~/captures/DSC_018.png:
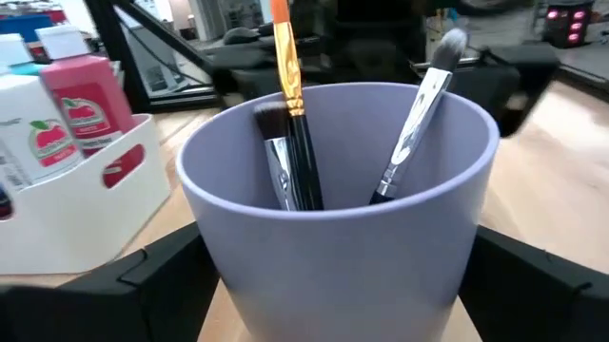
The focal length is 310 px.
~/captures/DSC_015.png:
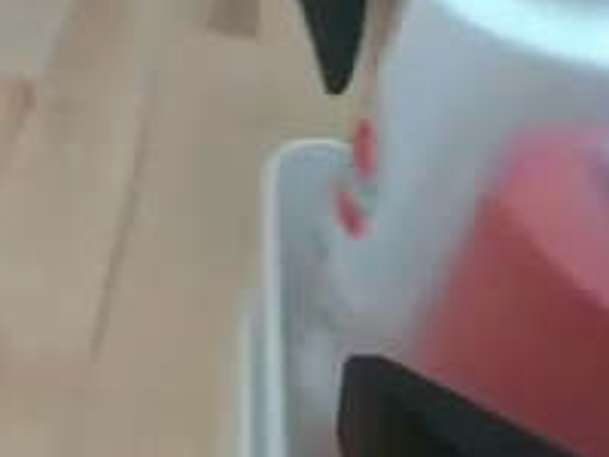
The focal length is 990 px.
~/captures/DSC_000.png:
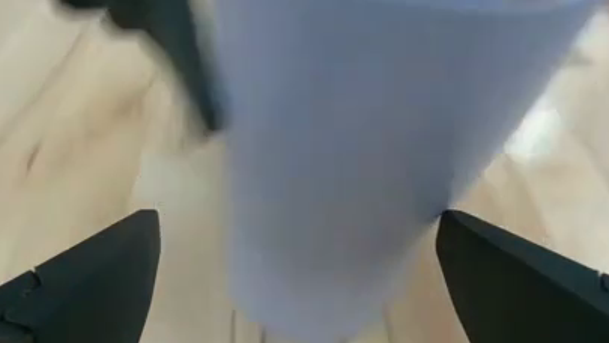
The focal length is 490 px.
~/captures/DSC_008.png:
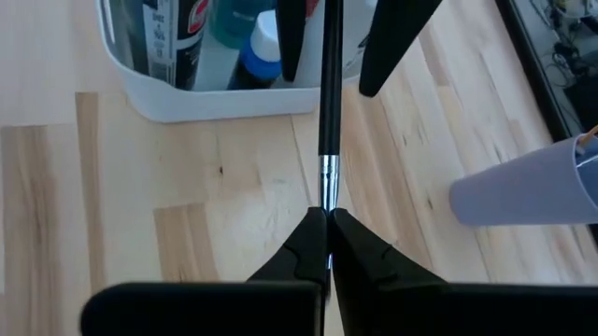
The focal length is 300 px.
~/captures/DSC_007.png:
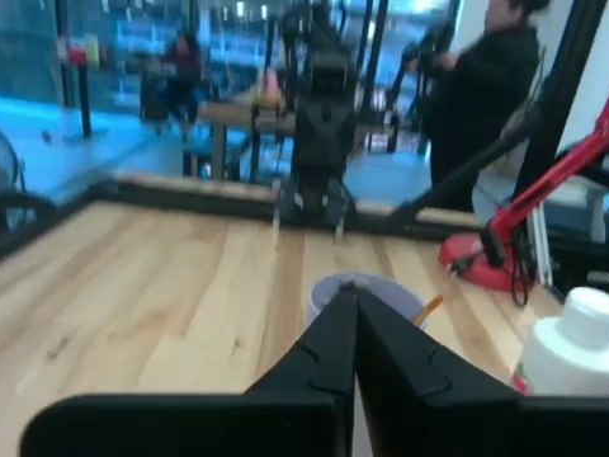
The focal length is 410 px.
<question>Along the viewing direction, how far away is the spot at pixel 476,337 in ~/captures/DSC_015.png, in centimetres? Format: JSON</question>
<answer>{"answer_cm": 13.4}</answer>
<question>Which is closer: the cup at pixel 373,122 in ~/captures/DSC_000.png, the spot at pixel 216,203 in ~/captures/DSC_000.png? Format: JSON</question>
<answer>{"answer": "cup at pixel 373,122 in ~/captures/DSC_000.png"}</answer>
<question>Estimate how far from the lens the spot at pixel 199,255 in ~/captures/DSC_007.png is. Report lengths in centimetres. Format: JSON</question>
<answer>{"answer_cm": 57.6}</answer>
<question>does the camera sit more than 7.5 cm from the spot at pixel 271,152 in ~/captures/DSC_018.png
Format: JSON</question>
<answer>{"answer": true}</answer>
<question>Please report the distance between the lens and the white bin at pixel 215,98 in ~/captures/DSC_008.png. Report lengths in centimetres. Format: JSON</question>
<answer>{"answer_cm": 22.0}</answer>
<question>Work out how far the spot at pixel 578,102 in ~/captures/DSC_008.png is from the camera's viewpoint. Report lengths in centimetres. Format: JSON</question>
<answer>{"answer_cm": 237.9}</answer>
